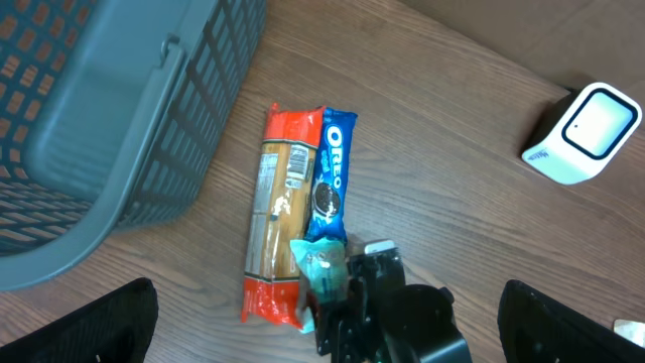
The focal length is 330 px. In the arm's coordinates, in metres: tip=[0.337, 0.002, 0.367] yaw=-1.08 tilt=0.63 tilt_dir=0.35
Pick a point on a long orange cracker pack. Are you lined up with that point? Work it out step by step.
Long orange cracker pack: at (292, 132)
Where the gripper would land, going straight down: (294, 251)
Offset right in the picture ~ -0.007 m
Offset up in the picture ~ 0.157 m
Picture right, in the arm's axes = (cos(yaw), sin(yaw)) = (cos(-1.08), sin(-1.08)) = (0.471, -0.882)
Picture up, in the arm's axes = (-sin(yaw), cos(yaw)) = (0.882, 0.471)
Move = offset right * picture right + offset up * picture up = -0.007 * (0.471, -0.882) + 0.157 * (0.882, 0.471) = (0.135, 0.080) m
Goal = tip + move = (0.337, 0.002) + (0.135, 0.080) = (0.472, 0.082) m
Distance to move = sqrt(0.135**2 + 0.080**2) = 0.157 m
Lined up (within 0.02 m)? 0.157 >= 0.02, so no
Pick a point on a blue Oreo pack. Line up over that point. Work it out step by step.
Blue Oreo pack: at (326, 226)
Where the gripper would land, going straight down: (294, 251)
Offset right in the picture ~ 0.041 m
Offset up in the picture ~ 0.032 m
Picture right, in the arm's axes = (cos(yaw), sin(yaw)) = (cos(-1.08), sin(-1.08)) = (0.471, -0.882)
Picture up, in the arm's axes = (-sin(yaw), cos(yaw)) = (0.882, 0.471)
Move = offset right * picture right + offset up * picture up = 0.041 * (0.471, -0.882) + 0.032 * (0.882, 0.471) = (0.048, -0.021) m
Goal = tip + move = (0.337, 0.002) + (0.048, -0.021) = (0.385, -0.019) m
Distance to move = sqrt(0.048**2 + (-0.021)**2) = 0.052 m
Lined up already (within 0.02 m)? 0.052 >= 0.02, so no
